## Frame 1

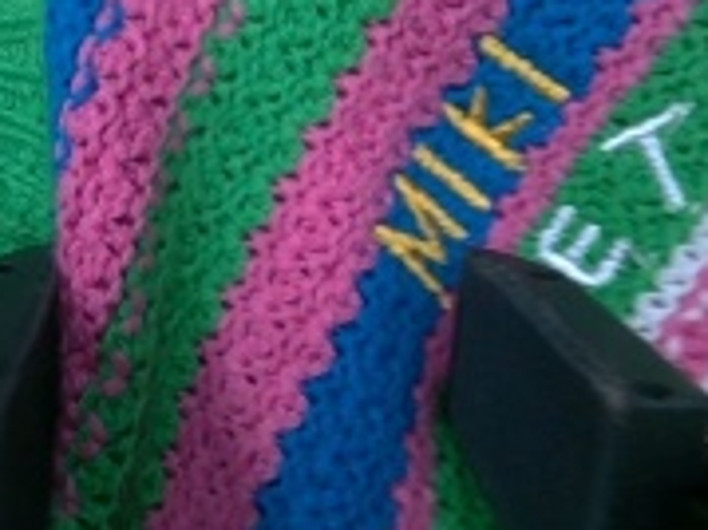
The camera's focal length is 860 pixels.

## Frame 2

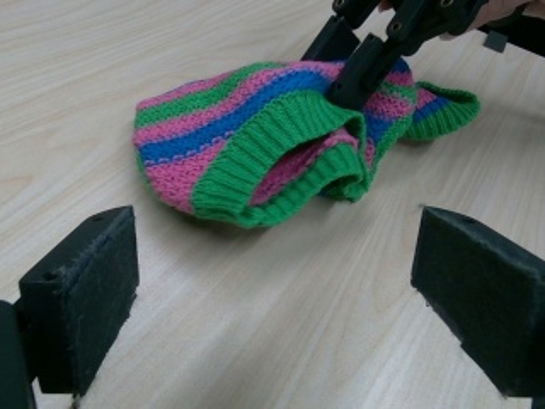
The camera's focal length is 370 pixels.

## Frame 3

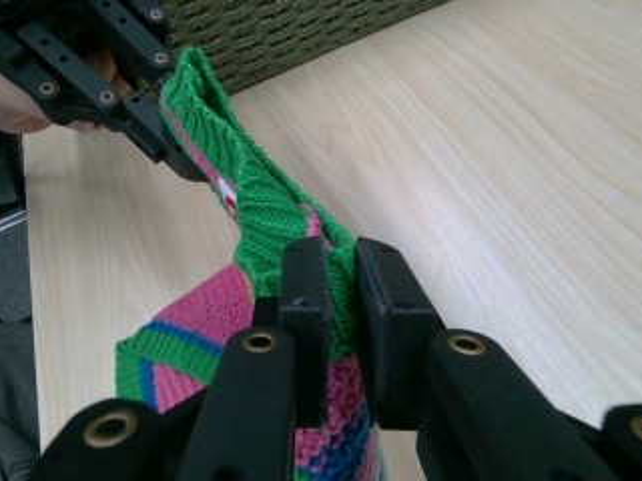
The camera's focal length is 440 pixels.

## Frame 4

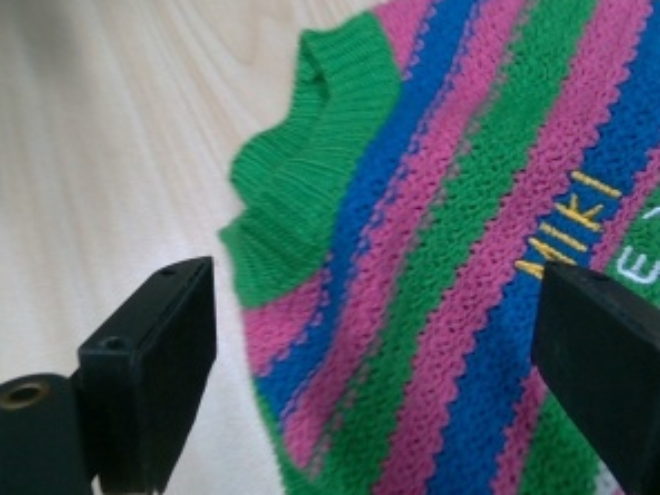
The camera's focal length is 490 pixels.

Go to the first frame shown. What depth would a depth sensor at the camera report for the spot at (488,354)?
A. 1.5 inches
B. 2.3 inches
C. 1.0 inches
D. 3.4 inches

D

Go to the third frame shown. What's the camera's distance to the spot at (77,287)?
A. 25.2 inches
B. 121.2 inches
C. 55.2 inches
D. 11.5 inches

D

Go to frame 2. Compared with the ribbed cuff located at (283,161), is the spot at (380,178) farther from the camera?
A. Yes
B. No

A

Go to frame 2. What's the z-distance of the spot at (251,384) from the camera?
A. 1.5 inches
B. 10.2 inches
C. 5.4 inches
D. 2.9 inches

C

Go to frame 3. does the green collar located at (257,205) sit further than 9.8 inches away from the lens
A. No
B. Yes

A

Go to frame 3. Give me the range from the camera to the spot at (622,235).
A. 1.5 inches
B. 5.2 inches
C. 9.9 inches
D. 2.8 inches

C

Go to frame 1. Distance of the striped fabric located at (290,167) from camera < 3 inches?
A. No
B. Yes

A

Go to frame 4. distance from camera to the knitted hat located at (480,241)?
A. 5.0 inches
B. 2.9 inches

A

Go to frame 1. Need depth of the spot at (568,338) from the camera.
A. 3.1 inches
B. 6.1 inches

A

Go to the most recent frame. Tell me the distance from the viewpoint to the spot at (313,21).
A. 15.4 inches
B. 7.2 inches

B

